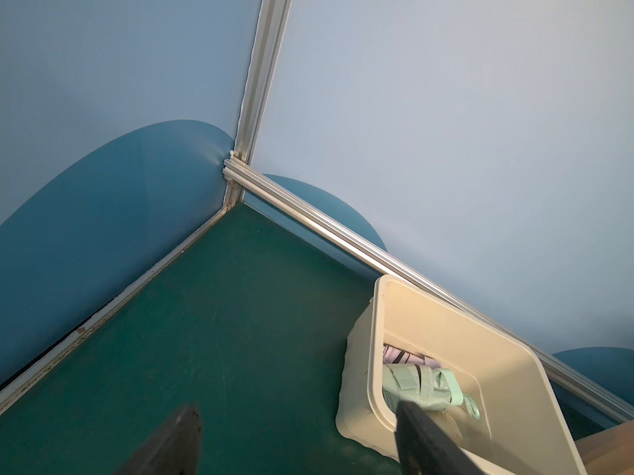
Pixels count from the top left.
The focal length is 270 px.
Q1. Estimate the distance from the camera to the point at <23, 410>.
A1. 243 millimetres

Q2. Which of the two, the point at <227, 310> or the point at <234, 220>, is further from the camera?
A2. The point at <234, 220>

Q3. How far off is the point at <266, 458> from whoever took this picture?
A3. 309 millimetres

Q4. Can you tell me whether the point at <30, 73> or the point at <230, 331> is closer to the camera?
A4. The point at <30, 73>

